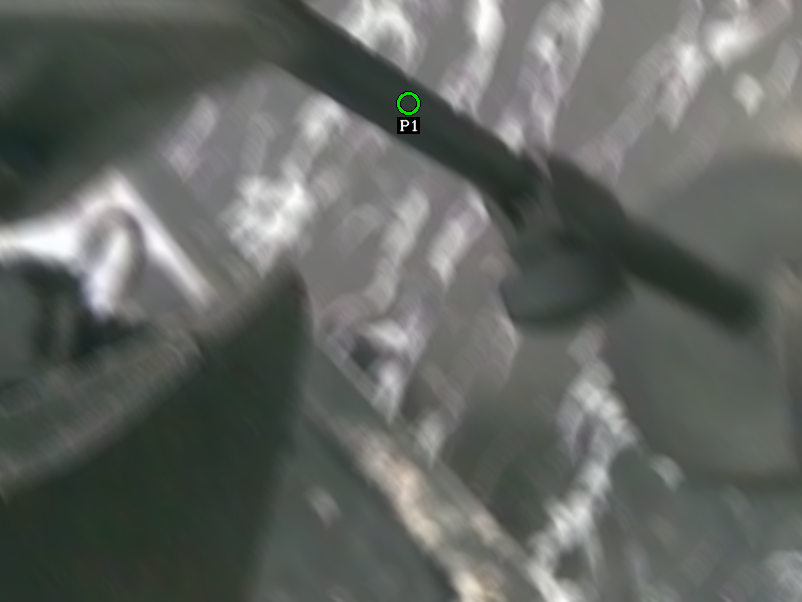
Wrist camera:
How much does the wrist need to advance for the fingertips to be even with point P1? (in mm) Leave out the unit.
44

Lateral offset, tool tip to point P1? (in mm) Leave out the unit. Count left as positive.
25

